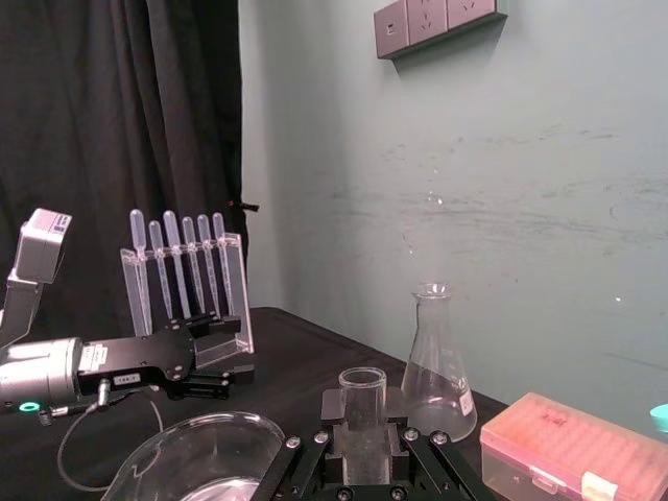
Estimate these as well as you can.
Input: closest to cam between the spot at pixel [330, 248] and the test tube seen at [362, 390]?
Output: test tube seen at [362, 390]
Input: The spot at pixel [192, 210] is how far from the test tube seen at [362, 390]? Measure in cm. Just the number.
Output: 85.3
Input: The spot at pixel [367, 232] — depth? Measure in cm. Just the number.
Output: 100.2
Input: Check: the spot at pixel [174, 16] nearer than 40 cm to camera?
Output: Nope.
